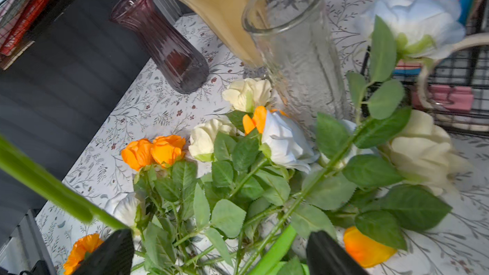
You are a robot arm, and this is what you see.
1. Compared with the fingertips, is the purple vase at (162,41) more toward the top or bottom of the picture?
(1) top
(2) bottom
(1) top
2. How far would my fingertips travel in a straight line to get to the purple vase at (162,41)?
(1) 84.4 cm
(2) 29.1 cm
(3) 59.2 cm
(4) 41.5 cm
(4) 41.5 cm
